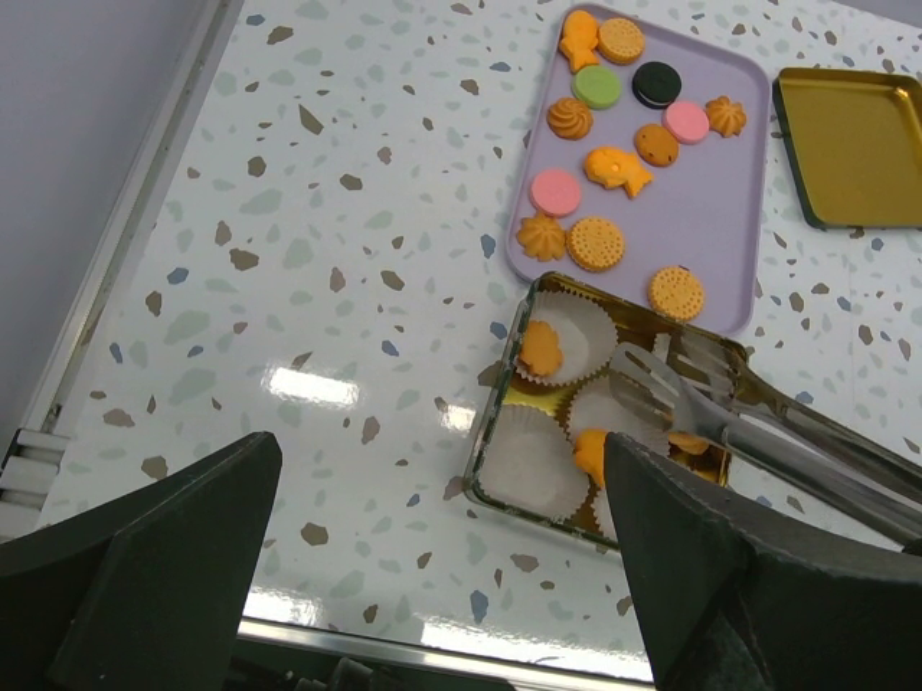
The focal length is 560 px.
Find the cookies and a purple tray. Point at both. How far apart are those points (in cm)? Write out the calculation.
Cookies: at (594, 245), depth ≈ 46.6 cm
Purple tray: at (728, 215), depth ≈ 50.8 cm
Offset across the image ≈ 13.7 cm
Depth offset = 50.8 − 46.6 = 4.2 cm
Total distance = √(offset across the image² + depth offset²) = √(13.7² + 4.2²) = 14.3 cm
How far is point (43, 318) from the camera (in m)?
0.398
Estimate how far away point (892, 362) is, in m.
0.499
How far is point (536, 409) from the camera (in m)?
0.407
